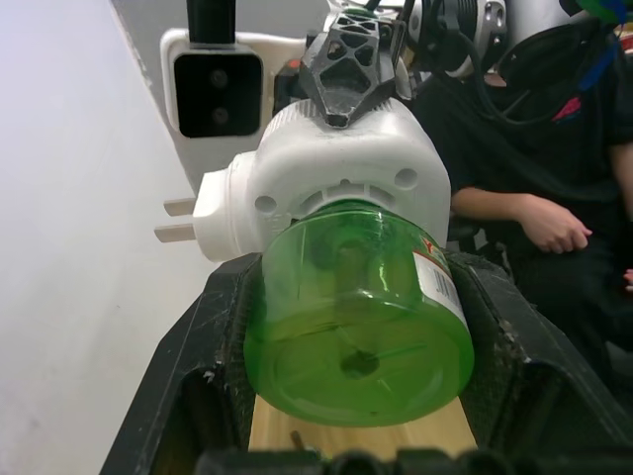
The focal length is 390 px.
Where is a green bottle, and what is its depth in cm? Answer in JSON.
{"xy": [357, 341], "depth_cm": 7.1}
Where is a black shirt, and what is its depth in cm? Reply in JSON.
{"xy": [555, 160], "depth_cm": 86.6}
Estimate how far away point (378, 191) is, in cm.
9.9
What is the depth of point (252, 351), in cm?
7.3
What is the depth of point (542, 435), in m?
0.06
